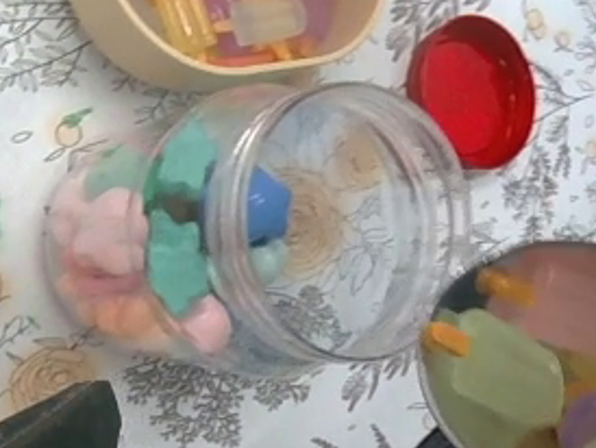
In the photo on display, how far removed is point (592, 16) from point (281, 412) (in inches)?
9.87

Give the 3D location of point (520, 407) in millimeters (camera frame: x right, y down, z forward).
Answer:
(43, 35, 159)

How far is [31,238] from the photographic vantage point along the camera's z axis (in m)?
0.276

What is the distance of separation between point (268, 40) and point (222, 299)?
13.7 cm

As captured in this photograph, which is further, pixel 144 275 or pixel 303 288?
pixel 144 275

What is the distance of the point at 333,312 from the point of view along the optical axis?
0.187m

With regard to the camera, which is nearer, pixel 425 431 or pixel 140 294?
pixel 140 294

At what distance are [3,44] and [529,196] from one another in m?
0.231

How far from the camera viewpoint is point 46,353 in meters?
0.276

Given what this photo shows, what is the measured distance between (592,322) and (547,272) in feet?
0.043

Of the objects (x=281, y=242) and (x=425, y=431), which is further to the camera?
(x=425, y=431)

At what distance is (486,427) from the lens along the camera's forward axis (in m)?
0.162

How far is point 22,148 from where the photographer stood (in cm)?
27.6

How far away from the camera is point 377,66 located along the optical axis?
34.9 cm

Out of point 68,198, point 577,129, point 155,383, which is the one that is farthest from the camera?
point 577,129

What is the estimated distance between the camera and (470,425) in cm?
16.3

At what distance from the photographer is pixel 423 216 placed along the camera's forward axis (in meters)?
0.201

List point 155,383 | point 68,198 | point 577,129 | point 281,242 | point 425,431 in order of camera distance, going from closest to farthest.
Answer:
point 281,242, point 68,198, point 155,383, point 425,431, point 577,129

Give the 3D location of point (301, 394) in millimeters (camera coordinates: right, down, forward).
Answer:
(1, 65, 322)

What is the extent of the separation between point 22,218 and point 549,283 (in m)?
0.175

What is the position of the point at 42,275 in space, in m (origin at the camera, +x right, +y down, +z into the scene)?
(-0.080, 0.017, 0.277)

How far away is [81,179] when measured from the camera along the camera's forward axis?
0.262 m

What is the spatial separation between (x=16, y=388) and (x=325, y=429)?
0.382 ft
